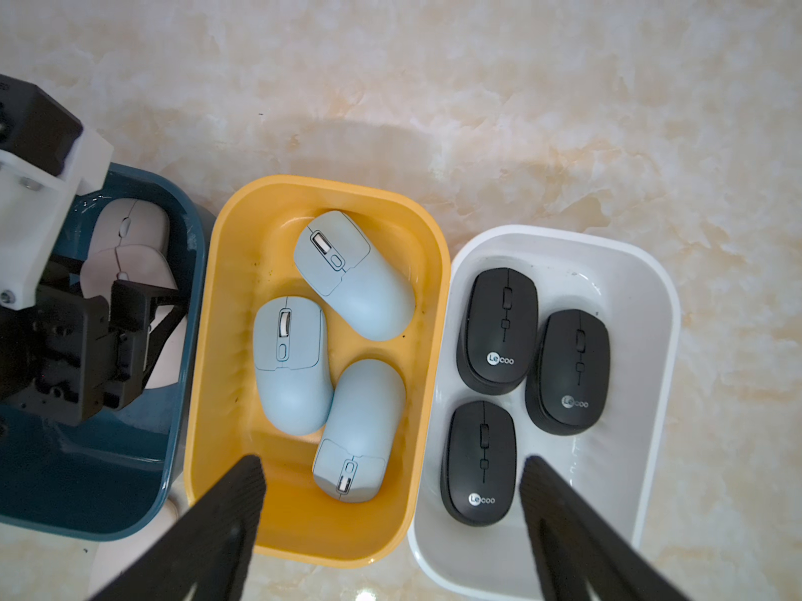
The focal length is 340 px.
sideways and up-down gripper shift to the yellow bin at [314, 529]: Left: 6 cm, down: 17 cm.
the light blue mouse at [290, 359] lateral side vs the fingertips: Left.
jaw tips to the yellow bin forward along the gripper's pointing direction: 9 cm.
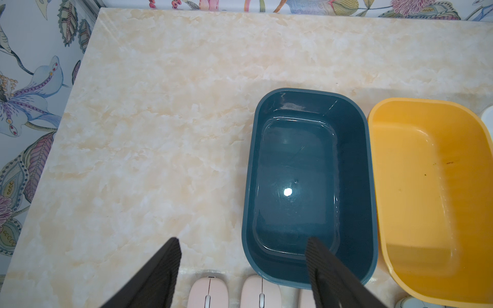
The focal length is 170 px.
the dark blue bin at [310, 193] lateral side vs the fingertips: Right.
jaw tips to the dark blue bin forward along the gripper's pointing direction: 16 cm.
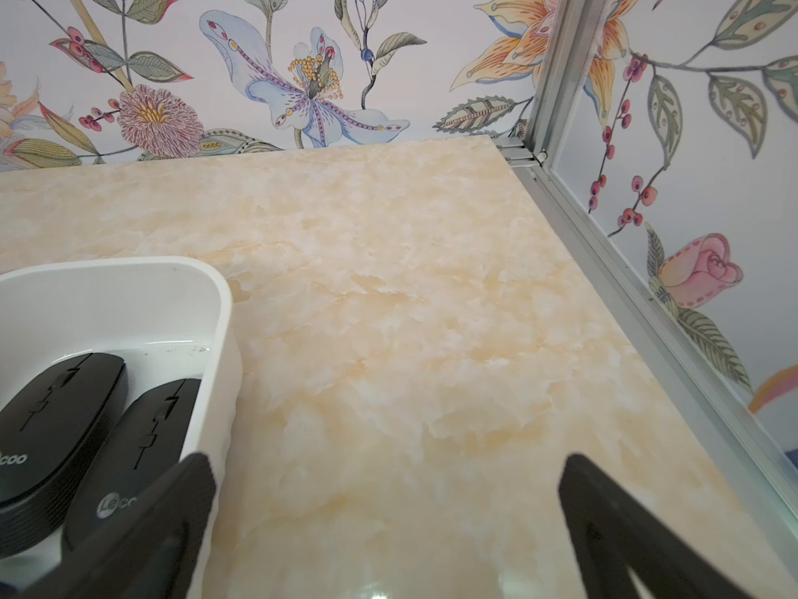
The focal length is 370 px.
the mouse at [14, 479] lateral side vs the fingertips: Left.
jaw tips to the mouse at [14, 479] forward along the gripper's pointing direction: 5 cm.
